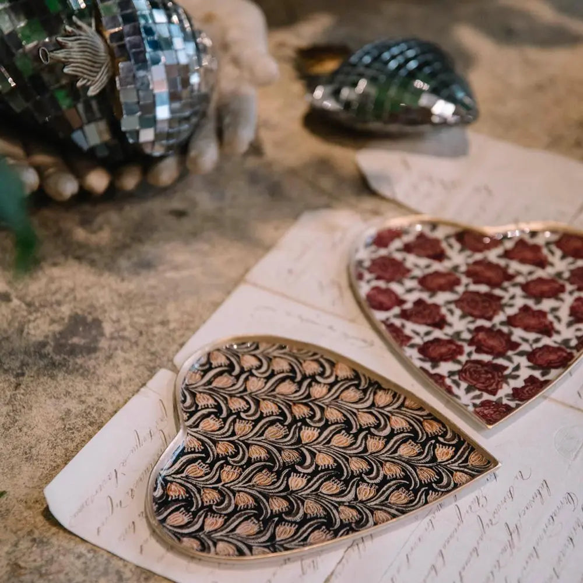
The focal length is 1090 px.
Input: Between the spot at pixel column 178, row 228 and the spot at pixel column 200, row 443, what's closest to the camera?
Output: The spot at pixel column 200, row 443
Input: Less than 68 centimeters between the lens and the heart-shaped enamel tray at column 297, row 453?
Output: Yes
Input: the camera and the spot at pixel column 351, row 403 more than 60 centimeters apart?
Output: No
Input: Distance of the spot at pixel column 127, row 44 from the lens (centimeters)?
Output: 44.5 centimeters
Input: Q: distance between the heart-shaped enamel tray at column 297, row 453 and the spot at pixel column 127, row 44 (centimeters)?
Output: 18.0 centimeters
